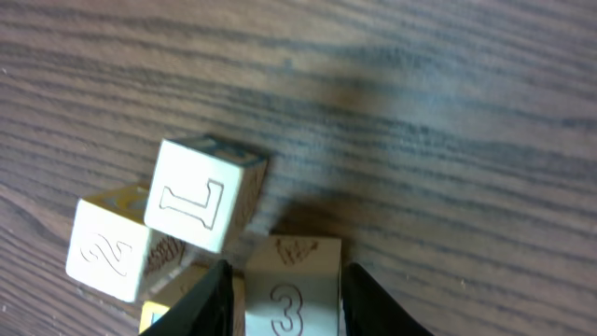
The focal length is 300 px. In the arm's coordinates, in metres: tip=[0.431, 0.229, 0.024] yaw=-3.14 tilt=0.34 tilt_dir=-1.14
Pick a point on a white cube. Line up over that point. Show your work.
White cube: pixel (293, 265)
Going straight down, the gripper lands at: (295, 277)
Gap right in the picture: about 0.000 m
Gap up in the picture: about 0.003 m
Picture right, in the arm's axes = (cos(yaw), sin(yaw)) = (cos(-3.14), sin(-3.14)) = (-1.000, -0.002)
Picture up, in the arm's axes = (-sin(yaw), cos(yaw)) = (0.002, -1.000)
Move = gap right * picture right + gap up * picture up = 0.000 * (-1.000, -0.002) + 0.003 * (0.002, -1.000) = (0.000, -0.003) m
Goal = tip + move = (0.431, 0.229) + (0.000, -0.003) = (0.431, 0.226) m
Distance to move = sqrt(0.000^2 + (-0.003)^2) = 0.003 m
Already lined up (within 0.02 m)? 0.003 < 0.02, so yes
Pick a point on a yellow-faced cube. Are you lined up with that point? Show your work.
Yellow-faced cube: pixel (123, 255)
Going straight down, the gripper lands at: (295, 277)
Gap right in the picture: about -0.060 m
Gap up in the picture: about 0.002 m
Picture right, in the arm's axes = (cos(yaw), sin(yaw)) = (cos(-3.14), sin(-3.14)) = (-1.000, -0.002)
Picture up, in the arm's axes = (-sin(yaw), cos(yaw)) = (0.002, -1.000)
Move = gap right * picture right + gap up * picture up = -0.060 * (-1.000, -0.002) + 0.002 * (0.002, -1.000) = (0.060, -0.002) m
Goal = tip + move = (0.431, 0.229) + (0.060, -0.002) = (0.491, 0.227) m
Distance to move = sqrt(0.060^2 + (-0.002)^2) = 0.060 m
Lined up (within 0.02 m)? 0.060 >= 0.02, so no
